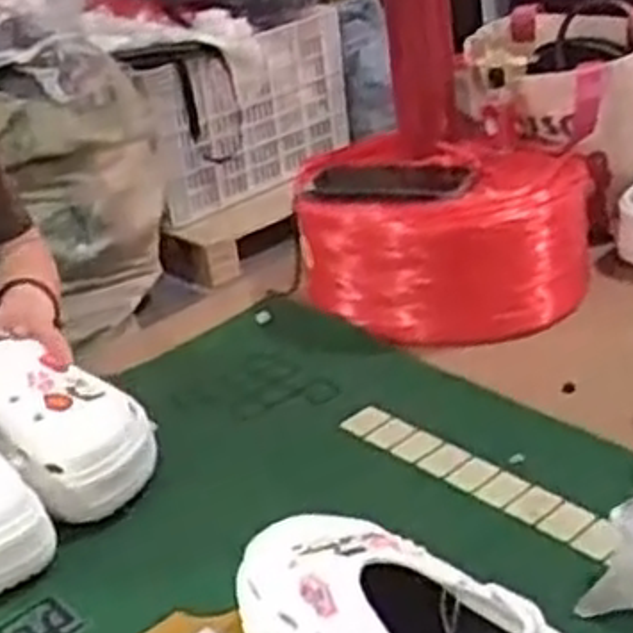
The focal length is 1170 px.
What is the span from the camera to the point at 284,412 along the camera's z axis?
1019 millimetres

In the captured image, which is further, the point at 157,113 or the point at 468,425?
the point at 157,113

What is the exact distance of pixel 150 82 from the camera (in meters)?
2.55

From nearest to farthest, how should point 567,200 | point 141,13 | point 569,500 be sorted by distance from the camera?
point 569,500
point 567,200
point 141,13

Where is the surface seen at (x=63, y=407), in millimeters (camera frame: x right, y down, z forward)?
(-198, 71, 917)

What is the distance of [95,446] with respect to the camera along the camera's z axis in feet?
2.95

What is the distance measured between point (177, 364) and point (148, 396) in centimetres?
5.4

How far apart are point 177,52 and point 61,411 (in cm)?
183.6

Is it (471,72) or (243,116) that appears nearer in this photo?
(471,72)

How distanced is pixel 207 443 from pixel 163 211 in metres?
1.63

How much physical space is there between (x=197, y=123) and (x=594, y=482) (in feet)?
6.56

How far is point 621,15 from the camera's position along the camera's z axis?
3.838 feet

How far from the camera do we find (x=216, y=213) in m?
2.90

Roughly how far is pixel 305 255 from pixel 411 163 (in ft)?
0.46

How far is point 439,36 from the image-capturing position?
1.13m

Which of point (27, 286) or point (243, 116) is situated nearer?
point (27, 286)

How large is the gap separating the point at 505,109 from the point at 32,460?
0.55m

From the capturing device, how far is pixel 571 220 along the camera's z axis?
3.641 feet

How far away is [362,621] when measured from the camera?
0.65 metres

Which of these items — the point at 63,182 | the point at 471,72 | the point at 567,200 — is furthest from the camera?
the point at 63,182

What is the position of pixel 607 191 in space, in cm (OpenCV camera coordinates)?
(29.4, -12.6, 118.5)

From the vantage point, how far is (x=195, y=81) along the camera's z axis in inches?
105.62

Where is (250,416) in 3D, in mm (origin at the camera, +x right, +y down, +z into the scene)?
(-57, 86, 1016)
